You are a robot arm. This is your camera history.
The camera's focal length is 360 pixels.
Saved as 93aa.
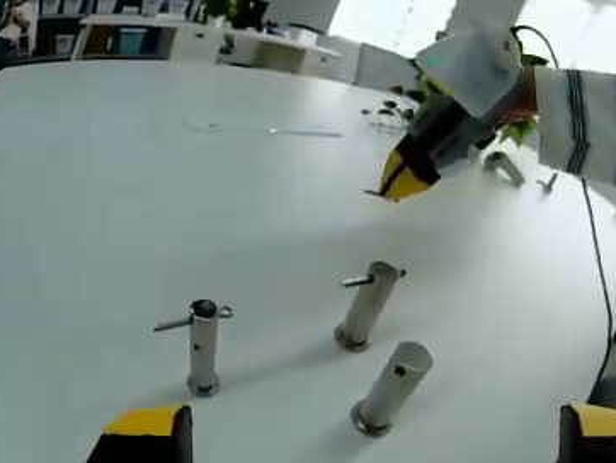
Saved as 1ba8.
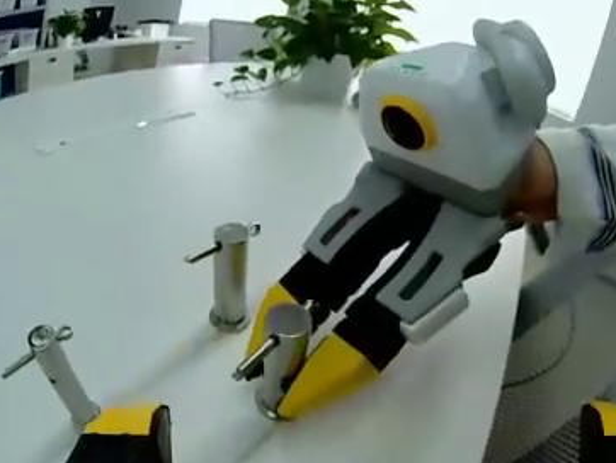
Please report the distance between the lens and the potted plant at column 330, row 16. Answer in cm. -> ~79.5 centimeters
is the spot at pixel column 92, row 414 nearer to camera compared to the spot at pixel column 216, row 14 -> Yes
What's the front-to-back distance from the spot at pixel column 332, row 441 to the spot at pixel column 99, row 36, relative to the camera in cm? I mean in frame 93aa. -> ~339.9 centimeters
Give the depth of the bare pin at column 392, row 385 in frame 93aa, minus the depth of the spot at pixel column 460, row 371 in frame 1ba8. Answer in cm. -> -4.5 centimeters
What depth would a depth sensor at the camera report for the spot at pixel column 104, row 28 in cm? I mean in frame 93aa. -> ~355.0 centimeters
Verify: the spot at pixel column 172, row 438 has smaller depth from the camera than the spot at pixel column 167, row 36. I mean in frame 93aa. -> Yes
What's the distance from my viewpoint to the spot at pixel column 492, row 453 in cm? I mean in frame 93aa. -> ~18.0 centimeters
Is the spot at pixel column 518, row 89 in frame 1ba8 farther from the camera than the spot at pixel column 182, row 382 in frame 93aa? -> No
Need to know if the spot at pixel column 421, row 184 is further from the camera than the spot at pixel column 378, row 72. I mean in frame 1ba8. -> Yes
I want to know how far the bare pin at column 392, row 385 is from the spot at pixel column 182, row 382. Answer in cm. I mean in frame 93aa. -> ~11.7 centimeters
